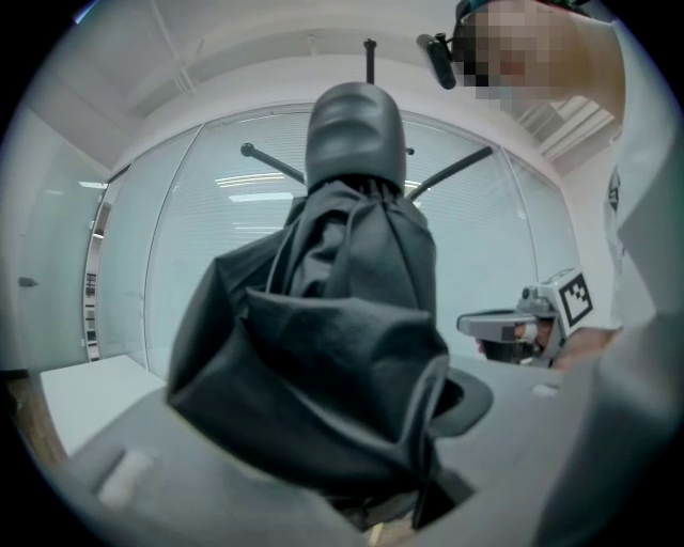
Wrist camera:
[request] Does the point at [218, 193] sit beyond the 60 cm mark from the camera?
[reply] yes
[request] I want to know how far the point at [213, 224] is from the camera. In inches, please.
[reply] 28.7
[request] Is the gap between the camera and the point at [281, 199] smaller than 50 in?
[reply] yes
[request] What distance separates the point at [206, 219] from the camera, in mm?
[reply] 733
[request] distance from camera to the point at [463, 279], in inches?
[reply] 31.1
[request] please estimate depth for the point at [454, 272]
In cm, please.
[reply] 79.1
